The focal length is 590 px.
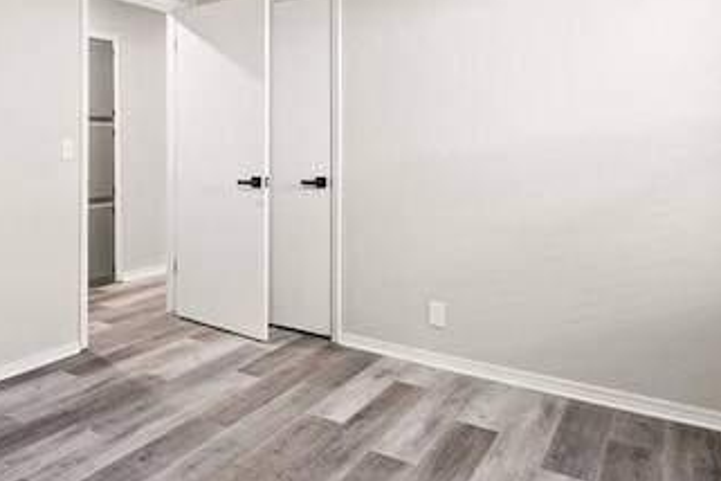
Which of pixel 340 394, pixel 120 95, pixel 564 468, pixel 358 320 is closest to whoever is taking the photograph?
pixel 564 468

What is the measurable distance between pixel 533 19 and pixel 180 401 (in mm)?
2486

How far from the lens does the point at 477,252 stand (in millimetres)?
3271

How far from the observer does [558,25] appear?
2960mm

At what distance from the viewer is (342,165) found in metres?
3.53

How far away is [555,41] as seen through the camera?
297 cm

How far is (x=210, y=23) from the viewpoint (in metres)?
3.58

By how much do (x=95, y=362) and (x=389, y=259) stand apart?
1.74 metres

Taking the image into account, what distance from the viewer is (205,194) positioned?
376cm

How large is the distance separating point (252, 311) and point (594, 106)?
214 centimetres

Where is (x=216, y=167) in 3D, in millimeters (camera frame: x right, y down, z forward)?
(-944, -475, 3684)

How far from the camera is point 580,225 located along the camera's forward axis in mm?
3039

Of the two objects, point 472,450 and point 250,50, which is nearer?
point 472,450

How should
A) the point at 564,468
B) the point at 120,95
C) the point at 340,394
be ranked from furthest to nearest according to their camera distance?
1. the point at 120,95
2. the point at 340,394
3. the point at 564,468

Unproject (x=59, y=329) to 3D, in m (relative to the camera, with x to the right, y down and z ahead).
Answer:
(-1.68, 0.50, 3.08)

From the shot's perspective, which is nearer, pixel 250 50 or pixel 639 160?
pixel 639 160

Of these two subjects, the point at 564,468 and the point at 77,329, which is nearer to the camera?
the point at 564,468

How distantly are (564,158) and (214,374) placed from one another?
203 centimetres

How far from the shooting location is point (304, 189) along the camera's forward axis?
3.67 metres

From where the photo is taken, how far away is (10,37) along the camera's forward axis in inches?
103

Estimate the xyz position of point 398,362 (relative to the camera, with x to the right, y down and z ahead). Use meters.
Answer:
(0.17, 0.65, 3.46)

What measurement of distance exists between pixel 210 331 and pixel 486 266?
1736mm

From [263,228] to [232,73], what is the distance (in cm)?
100
